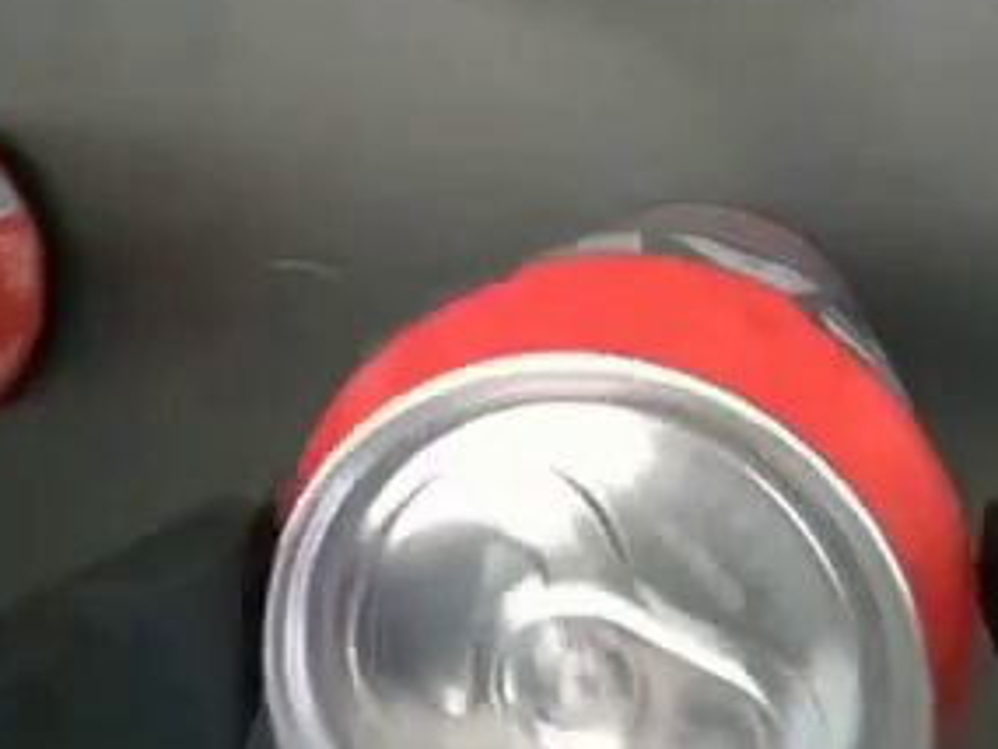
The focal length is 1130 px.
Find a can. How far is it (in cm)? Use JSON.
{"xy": [618, 607], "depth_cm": 9.0}
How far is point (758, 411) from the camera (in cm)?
8.4
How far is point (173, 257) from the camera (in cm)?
23.1
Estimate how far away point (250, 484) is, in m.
0.236
